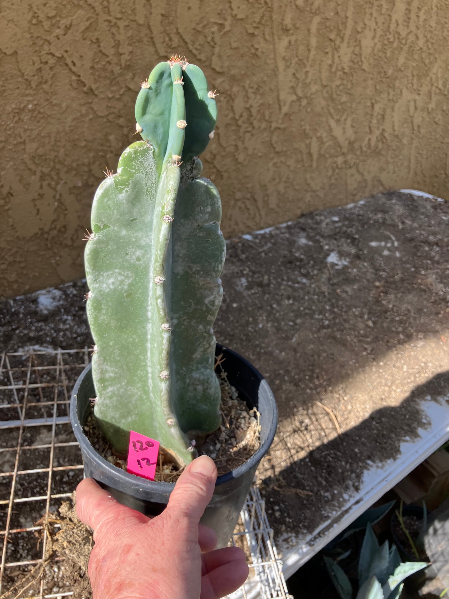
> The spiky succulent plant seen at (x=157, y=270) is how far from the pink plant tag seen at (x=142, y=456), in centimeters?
15.1 centimeters
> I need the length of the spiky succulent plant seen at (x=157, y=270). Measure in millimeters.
280 millimeters
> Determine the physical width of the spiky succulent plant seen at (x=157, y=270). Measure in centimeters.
9.8 centimeters
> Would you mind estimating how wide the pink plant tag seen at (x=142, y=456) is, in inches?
0.9 inches
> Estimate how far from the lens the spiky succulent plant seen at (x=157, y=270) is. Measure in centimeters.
39.3 centimeters
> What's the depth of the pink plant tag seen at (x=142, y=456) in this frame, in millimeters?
445 millimeters
